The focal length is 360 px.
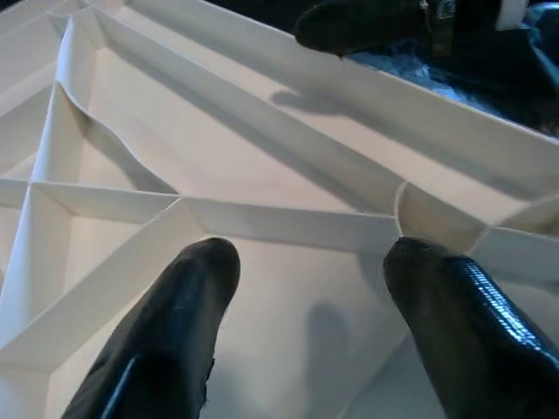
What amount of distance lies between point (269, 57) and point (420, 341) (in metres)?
0.205

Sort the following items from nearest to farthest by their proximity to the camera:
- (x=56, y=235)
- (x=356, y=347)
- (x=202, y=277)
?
1. (x=202, y=277)
2. (x=356, y=347)
3. (x=56, y=235)

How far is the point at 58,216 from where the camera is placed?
192 millimetres

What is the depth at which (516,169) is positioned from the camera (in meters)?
0.157

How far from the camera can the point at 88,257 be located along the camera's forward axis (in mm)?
186

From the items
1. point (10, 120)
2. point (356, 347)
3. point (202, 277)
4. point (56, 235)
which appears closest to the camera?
point (202, 277)

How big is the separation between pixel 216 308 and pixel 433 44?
0.529 feet

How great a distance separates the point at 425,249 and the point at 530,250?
0.072m

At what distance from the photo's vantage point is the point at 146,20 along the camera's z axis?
29.8 cm

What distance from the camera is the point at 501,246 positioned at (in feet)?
0.437

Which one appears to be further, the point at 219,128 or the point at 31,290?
the point at 219,128

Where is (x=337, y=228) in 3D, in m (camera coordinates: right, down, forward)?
(0.024, 0.008, 0.155)

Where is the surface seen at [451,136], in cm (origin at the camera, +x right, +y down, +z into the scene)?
(8.2, -3.7, 17.3)

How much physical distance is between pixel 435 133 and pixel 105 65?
0.255m

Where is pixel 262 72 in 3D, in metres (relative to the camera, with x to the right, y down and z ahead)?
(-0.014, -0.094, 0.240)

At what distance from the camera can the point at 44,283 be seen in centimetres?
16.9

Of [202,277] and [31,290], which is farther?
[31,290]

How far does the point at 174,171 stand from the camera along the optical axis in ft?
0.674

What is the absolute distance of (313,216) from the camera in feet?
0.510

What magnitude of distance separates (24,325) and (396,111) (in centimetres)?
20.5

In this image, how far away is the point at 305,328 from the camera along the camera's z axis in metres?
0.145

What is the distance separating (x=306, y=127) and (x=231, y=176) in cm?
5.0

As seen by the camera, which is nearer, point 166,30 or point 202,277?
point 202,277
